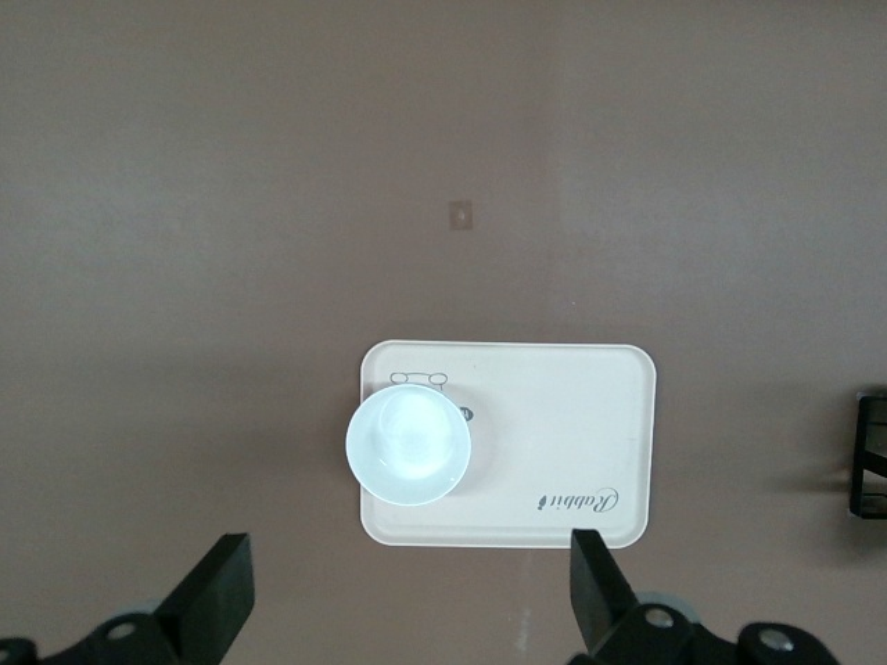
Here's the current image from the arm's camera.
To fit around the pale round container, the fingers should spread 118 mm.
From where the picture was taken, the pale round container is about 552 mm away.
